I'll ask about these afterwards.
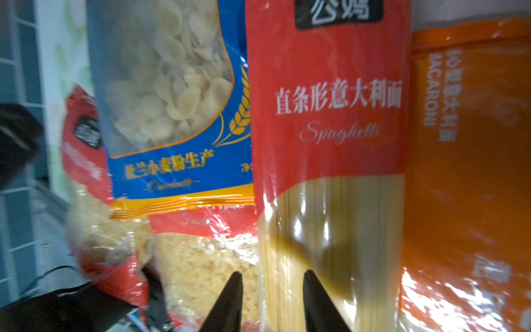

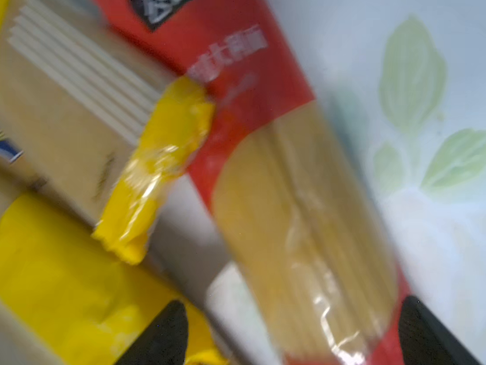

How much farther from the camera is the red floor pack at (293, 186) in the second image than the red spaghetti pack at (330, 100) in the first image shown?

58 mm

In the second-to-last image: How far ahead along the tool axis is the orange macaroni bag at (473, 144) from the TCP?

21 mm

